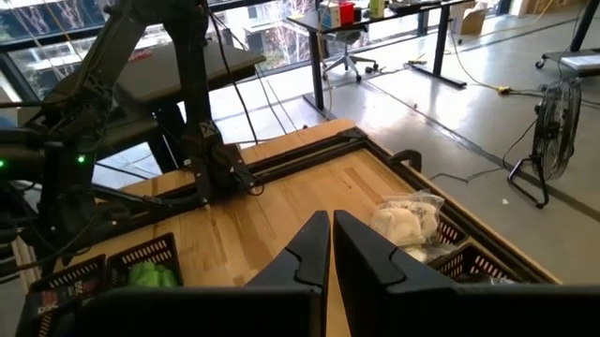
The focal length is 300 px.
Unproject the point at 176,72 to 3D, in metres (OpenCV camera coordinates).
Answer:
(-0.444, -0.332, 1.036)

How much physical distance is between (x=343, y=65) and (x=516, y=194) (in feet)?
8.254

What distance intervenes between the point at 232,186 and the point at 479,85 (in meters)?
3.034

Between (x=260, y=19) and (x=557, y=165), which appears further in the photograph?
(x=260, y=19)

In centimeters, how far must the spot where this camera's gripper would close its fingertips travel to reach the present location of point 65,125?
44.3

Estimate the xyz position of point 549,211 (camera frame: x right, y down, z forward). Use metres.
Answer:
(1.302, 0.225, 1.606)

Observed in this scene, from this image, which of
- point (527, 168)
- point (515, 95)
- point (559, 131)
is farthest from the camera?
point (515, 95)

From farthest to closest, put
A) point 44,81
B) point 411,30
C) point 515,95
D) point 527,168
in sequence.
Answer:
point 411,30, point 44,81, point 515,95, point 527,168

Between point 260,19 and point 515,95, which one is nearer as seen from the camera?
point 515,95

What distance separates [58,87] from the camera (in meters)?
0.410

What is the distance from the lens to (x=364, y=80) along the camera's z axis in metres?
3.375

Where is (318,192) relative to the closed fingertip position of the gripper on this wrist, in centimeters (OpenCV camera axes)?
(1.6, 3.3, 56.9)

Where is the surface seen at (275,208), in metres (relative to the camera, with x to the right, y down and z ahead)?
(-0.067, 0.084, 0.652)

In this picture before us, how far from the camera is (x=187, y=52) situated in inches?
21.26

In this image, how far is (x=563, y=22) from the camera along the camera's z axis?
408.4cm

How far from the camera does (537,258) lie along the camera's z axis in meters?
1.397

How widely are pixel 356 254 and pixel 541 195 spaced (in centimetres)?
209.6

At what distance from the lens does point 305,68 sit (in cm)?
379.7

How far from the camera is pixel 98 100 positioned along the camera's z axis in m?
0.423

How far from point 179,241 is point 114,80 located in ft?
1.050

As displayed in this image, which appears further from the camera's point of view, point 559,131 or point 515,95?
point 515,95

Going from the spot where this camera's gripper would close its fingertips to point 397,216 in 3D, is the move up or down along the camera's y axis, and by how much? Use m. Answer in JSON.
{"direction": "down", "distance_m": 0.057}

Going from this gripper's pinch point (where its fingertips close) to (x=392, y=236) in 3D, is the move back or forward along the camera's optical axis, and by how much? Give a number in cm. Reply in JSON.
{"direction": "forward", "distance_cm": 37.8}

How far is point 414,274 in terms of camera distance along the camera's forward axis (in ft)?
0.200

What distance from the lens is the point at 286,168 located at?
0.742 metres

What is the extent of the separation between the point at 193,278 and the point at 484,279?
0.462m

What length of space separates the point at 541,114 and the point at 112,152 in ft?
6.417
